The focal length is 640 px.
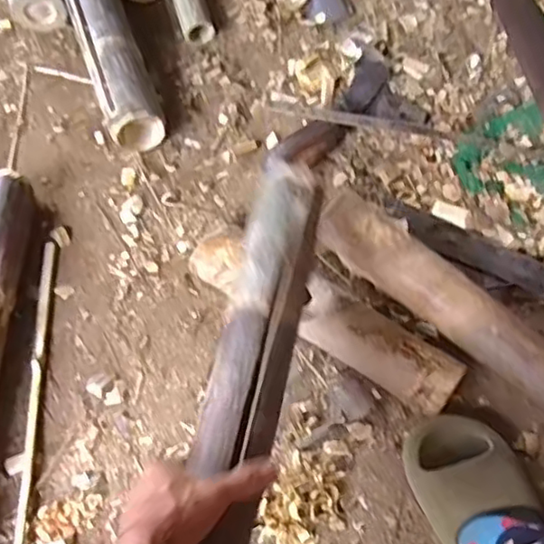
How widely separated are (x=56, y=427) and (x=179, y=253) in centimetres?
23.7

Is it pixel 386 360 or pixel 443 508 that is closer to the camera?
pixel 443 508

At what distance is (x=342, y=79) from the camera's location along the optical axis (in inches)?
32.56

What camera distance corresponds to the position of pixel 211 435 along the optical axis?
49.6 centimetres

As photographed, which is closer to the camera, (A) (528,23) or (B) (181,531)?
(B) (181,531)

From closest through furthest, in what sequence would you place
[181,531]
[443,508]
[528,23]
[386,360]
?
[181,531] < [443,508] < [386,360] < [528,23]

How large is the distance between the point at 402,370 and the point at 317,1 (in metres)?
0.500

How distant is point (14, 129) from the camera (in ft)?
2.806

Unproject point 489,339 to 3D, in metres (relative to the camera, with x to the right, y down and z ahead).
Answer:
(0.224, 0.072, 0.641)

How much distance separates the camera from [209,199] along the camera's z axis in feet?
2.595

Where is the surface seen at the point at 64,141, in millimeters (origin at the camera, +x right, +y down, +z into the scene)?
(-247, -148, 841)

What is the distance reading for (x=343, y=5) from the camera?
883mm

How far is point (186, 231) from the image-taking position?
2.544ft

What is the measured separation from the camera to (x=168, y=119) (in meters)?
0.842

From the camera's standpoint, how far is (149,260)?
30.00 inches

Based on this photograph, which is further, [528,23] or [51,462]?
[528,23]

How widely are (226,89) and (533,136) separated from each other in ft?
1.230

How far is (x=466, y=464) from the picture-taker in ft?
1.994

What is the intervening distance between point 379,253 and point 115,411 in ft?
1.090

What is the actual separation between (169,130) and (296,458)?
16.88 inches

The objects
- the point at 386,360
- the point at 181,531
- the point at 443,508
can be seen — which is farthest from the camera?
the point at 386,360

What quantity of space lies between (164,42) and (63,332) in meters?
0.402

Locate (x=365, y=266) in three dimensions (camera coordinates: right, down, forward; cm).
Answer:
(10.3, -0.1, 69.8)
